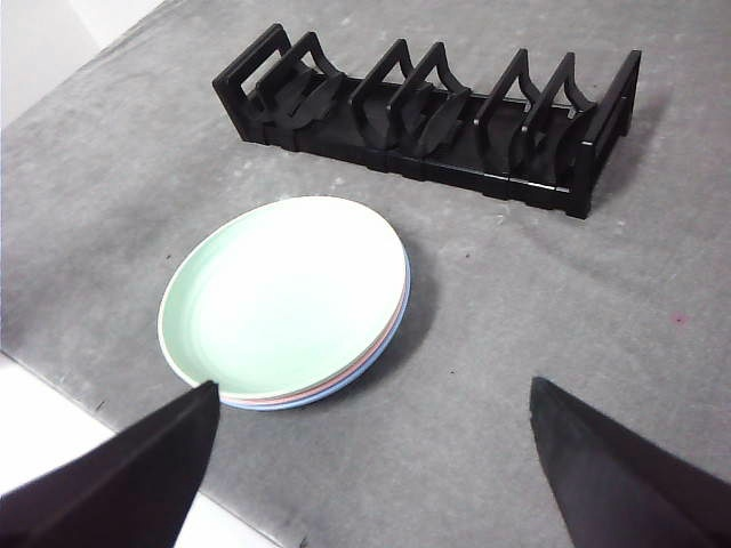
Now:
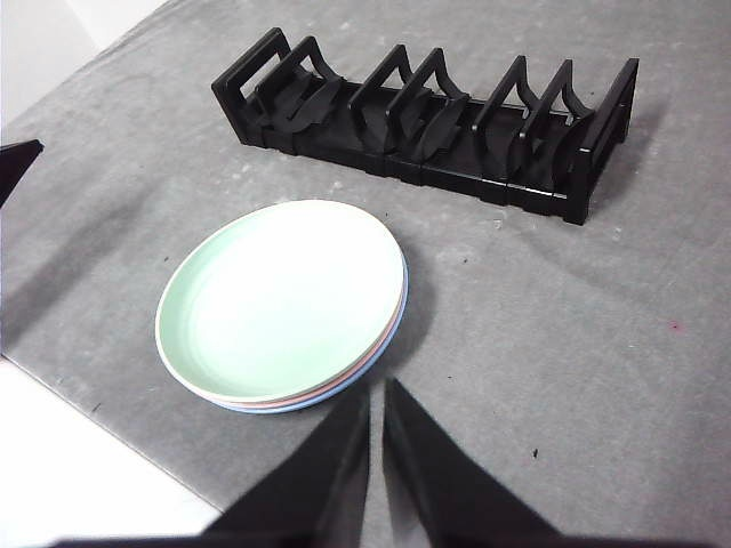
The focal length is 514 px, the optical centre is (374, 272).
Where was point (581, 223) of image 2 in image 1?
[584, 217]
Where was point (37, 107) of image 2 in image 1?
[38, 107]
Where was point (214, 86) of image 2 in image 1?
[215, 83]
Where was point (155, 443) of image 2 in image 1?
hidden
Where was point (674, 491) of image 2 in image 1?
hidden
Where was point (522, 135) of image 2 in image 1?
[524, 129]
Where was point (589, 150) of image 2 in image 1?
[592, 143]
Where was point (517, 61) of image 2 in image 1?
[519, 54]
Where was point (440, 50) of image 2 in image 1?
[441, 45]
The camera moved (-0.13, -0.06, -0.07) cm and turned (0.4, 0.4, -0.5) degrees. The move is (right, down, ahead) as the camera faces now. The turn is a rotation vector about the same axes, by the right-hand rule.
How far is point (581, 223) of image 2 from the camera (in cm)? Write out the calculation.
Same point in image 1: (584, 217)
Lens distortion: small
Without the rotation = (584, 217) rotated by (-0.4, -0.4, 0.5) degrees = (580, 223)
Parallax in x = 580 − 581 = -1 px, too small to triangulate
Estimated depth ≈ 42.4 cm
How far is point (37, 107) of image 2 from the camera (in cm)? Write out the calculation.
Same point in image 1: (38, 107)
Lens distortion: small
Without the rotation = (38, 107) rotated by (-0.4, -0.4, 0.5) degrees = (35, 107)
Parallax in x = 35 − 37 = -2 px, too small to triangulate
Estimated depth ≈ 80.5 cm
